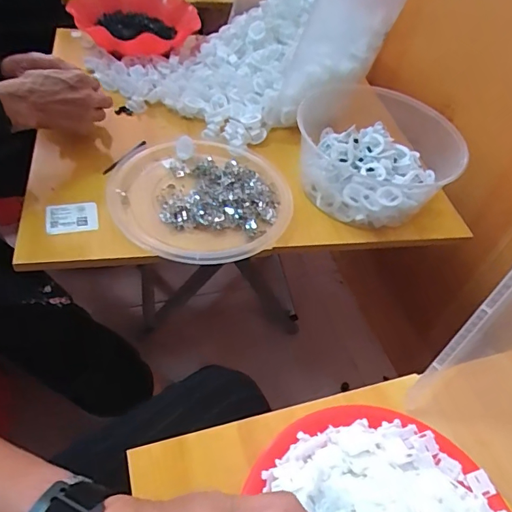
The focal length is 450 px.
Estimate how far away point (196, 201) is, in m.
0.588
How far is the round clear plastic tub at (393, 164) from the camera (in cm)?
66.6
